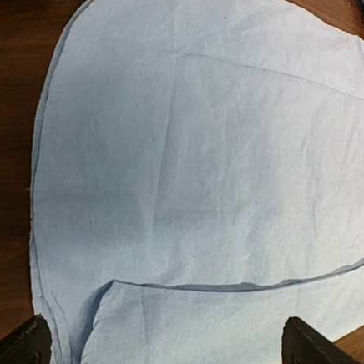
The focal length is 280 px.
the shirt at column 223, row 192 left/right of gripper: Right.
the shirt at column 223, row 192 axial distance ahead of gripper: 11.3 cm.
